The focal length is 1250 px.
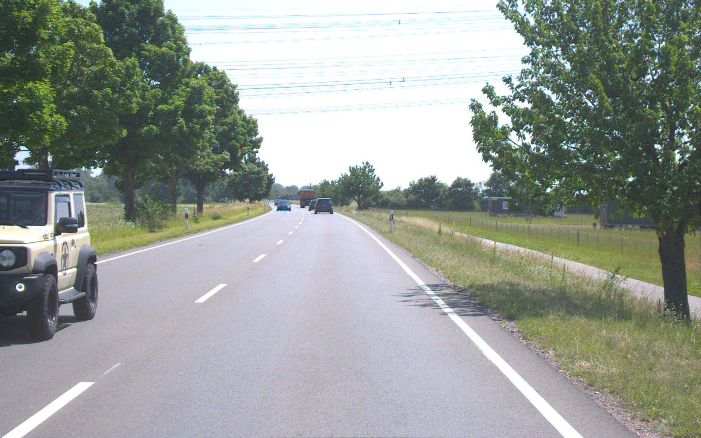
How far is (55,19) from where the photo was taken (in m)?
27.2

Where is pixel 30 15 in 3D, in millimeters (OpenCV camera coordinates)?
(-6740, -4201, 26569)

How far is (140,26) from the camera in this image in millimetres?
58061

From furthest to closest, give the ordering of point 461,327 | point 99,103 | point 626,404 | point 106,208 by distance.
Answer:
point 99,103
point 106,208
point 461,327
point 626,404

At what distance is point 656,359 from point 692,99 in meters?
7.63

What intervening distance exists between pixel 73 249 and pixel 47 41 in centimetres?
1423

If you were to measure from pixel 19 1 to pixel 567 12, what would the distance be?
42.7ft

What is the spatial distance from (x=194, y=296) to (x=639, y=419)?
1079 cm

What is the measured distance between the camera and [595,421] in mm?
8616

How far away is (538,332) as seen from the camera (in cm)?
1415

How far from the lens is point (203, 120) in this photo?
5679 centimetres

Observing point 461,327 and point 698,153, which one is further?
point 698,153

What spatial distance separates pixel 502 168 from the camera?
2173 centimetres

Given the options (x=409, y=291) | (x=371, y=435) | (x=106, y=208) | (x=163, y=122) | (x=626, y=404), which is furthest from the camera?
(x=163, y=122)

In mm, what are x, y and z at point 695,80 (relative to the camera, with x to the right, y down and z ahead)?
(4998, -1914, 17992)

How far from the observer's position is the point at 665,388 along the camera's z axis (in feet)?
33.8

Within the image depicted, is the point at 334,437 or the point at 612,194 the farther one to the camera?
the point at 612,194

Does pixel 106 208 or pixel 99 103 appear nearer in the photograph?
pixel 106 208

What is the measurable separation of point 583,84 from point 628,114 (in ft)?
2.76

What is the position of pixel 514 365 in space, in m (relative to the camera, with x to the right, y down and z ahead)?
(1.52, 1.37, 11.43)

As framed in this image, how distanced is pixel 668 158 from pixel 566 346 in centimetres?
796

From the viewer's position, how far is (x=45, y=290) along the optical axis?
558 inches

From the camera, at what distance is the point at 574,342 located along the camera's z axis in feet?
44.5
